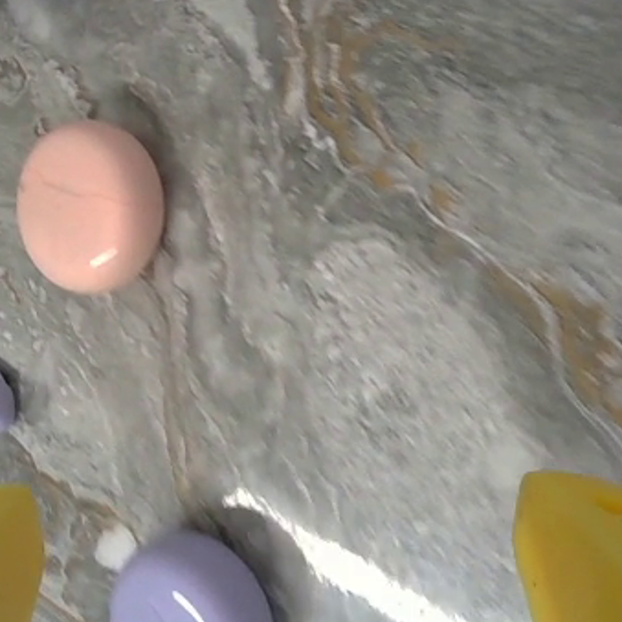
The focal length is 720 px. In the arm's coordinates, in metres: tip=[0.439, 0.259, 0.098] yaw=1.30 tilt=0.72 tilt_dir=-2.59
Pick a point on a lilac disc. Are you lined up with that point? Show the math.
Lilac disc: pixel (189, 610)
Going straight down, the gripper lands at: (469, 401)
Offset right in the image ≈ -0.068 m
Offset up in the image ≈ -0.055 m
Image right, in the arm's axes = (cos(yaw), sin(yaw)) = (cos(1.30), sin(1.30)) = (0.267, 0.964)
Image up, in the arm's axes = (-sin(yaw), cos(yaw)) = (-0.964, 0.267)
Move = offset right × image right + offset up × image up = -0.068 × (0.267, 0.964) + (-0.055) × (-0.964, 0.267) = (0.035, -0.080) m
New position = tip + move = (0.439, 0.259) + (0.035, -0.080) = (0.474, 0.179) m
Length of the move = √(0.035² + (-0.080)²) = 0.087 m
Lined up (within 0.02 m)? 0.087 ≥ 0.02, so no
